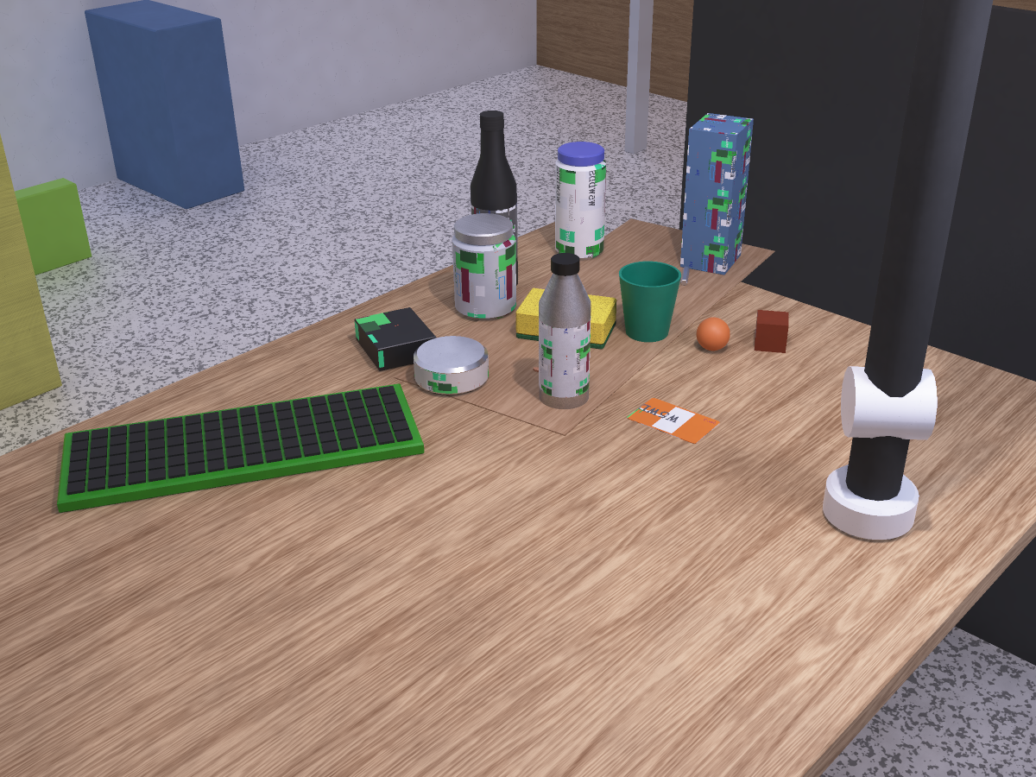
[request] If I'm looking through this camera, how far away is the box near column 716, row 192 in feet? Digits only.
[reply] 4.9
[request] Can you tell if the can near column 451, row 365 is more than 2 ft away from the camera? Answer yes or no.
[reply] yes
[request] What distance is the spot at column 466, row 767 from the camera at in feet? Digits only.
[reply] 2.7
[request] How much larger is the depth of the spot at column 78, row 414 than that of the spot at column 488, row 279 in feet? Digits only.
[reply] 3.7
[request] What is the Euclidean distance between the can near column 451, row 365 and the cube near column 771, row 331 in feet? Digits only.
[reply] 1.3
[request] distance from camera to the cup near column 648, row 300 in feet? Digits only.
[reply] 4.4
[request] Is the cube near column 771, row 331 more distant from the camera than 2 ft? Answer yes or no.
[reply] yes
